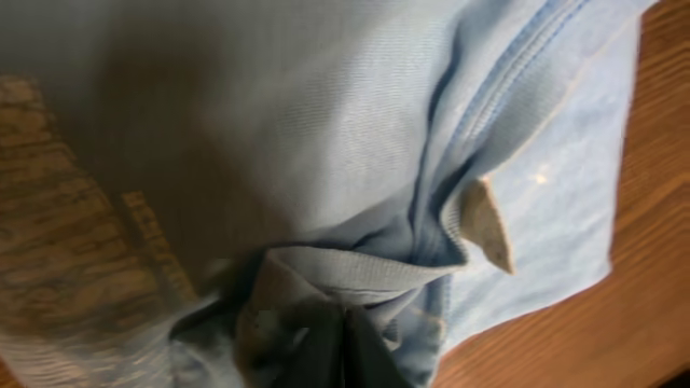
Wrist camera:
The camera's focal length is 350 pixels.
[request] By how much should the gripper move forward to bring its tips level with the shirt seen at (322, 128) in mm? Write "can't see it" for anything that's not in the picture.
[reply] 19 mm
